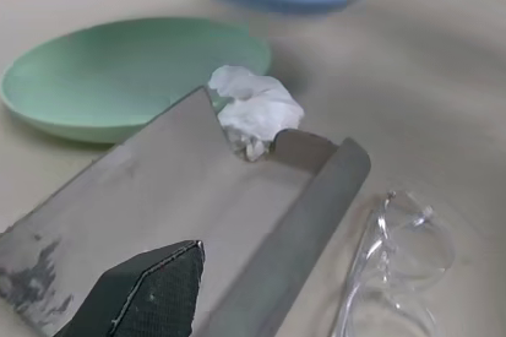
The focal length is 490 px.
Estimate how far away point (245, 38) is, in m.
0.40
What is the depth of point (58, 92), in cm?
35.8
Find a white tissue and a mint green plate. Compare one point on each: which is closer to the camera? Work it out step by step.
White tissue: at (262, 109), depth ~ 30.4 cm
Mint green plate: at (91, 85), depth ~ 37.0 cm
Compare the depths: 30.4 < 37.0
Closer: white tissue
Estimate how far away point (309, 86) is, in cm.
38.2
